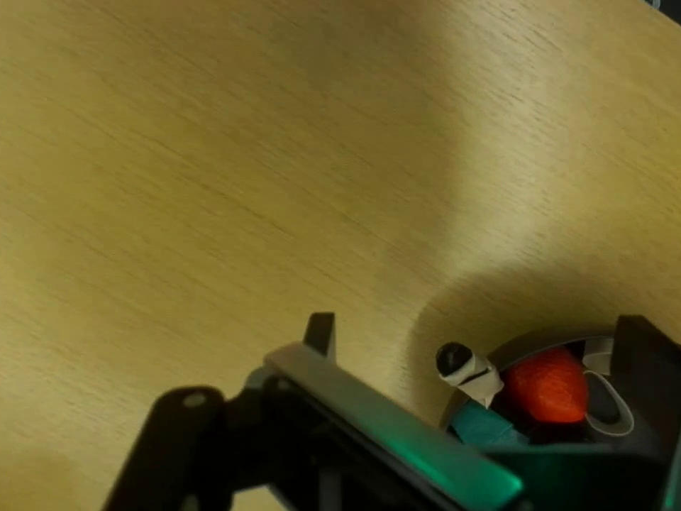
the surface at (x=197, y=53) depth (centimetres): 28
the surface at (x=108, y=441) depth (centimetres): 34
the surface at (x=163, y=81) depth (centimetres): 29
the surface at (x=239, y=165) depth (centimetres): 29
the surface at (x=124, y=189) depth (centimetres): 30
